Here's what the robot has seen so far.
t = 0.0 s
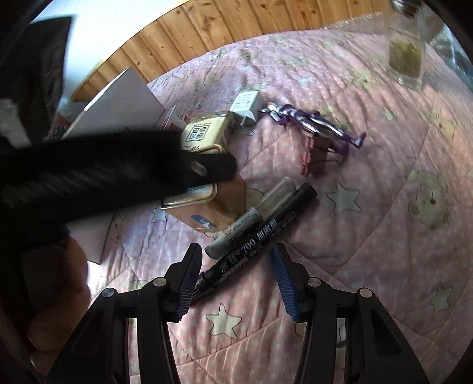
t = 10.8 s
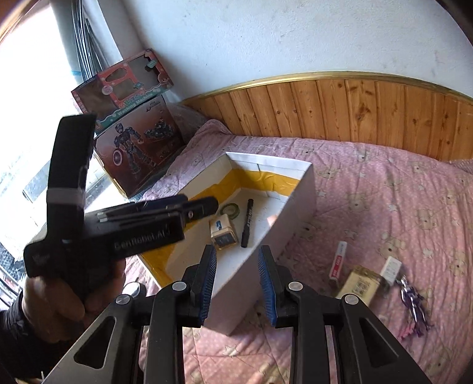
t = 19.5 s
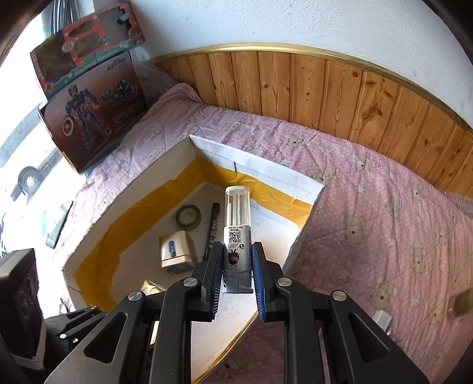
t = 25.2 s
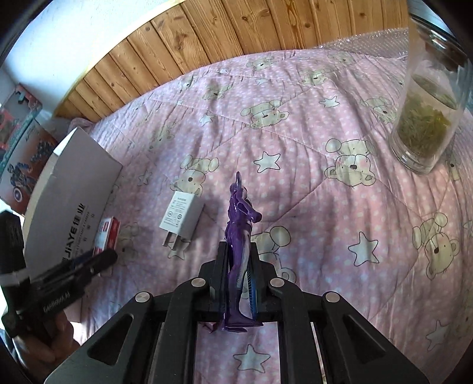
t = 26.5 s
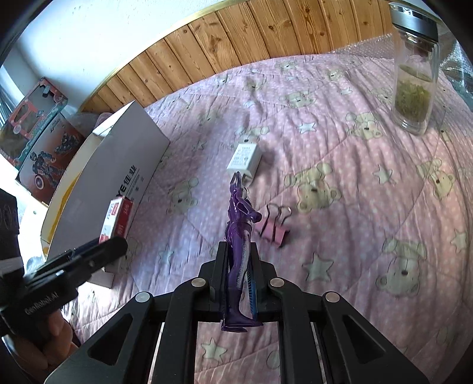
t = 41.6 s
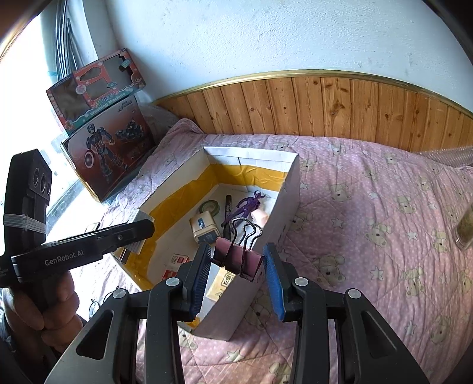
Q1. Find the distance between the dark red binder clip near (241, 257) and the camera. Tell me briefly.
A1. 0.112m.

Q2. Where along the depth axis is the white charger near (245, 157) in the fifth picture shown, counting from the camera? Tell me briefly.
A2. About 0.213m.

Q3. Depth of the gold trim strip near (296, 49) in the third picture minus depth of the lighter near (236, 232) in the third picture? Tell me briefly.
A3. Looks like 0.184m.

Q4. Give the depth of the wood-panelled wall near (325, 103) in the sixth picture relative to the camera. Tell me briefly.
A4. Somewhere near 0.457m.

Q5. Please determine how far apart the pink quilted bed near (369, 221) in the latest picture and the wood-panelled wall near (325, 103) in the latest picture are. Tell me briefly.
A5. roughly 0.383m

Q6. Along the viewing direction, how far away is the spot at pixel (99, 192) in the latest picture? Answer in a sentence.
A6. Its depth is about 0.626m.

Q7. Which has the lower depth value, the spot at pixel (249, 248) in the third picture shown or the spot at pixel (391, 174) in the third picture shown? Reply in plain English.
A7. The spot at pixel (249, 248) in the third picture shown, I think.

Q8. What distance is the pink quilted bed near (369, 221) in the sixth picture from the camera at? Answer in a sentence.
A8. I'd estimate 0.285m.

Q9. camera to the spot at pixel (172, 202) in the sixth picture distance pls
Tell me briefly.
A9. Approximately 0.361m.

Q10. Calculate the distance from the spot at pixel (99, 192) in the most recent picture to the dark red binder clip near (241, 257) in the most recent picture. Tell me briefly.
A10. Roughly 0.793m in a straight line.

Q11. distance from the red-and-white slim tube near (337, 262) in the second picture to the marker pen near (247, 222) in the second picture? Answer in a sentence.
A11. It comes to 0.215m.

